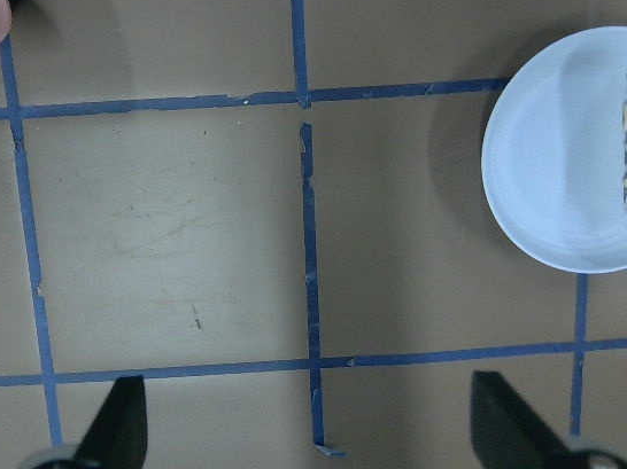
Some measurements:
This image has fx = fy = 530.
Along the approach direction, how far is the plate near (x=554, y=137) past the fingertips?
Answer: Approximately 301 mm.
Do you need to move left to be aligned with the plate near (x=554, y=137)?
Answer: No.
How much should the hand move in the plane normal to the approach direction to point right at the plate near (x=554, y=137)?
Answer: Right 231 mm; up 74 mm.
